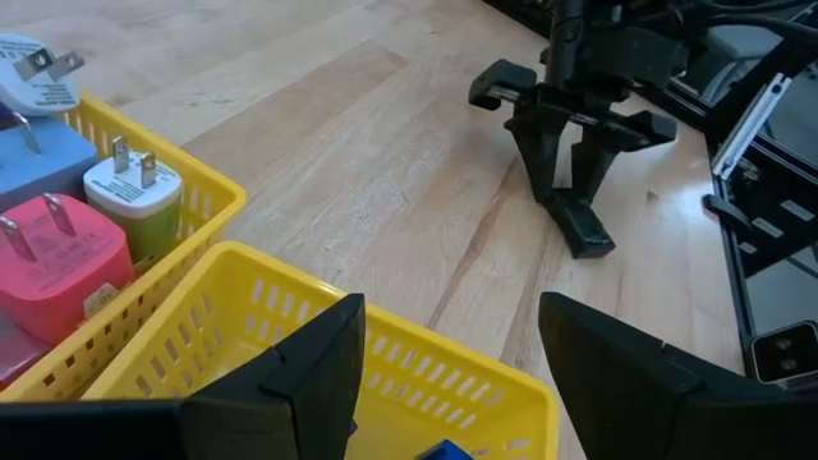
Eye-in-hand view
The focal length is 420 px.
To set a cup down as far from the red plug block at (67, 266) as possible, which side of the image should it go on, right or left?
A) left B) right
B)
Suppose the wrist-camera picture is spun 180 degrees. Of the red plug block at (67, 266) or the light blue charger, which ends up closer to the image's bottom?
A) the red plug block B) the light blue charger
B)
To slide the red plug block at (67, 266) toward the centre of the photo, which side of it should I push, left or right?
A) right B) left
B)
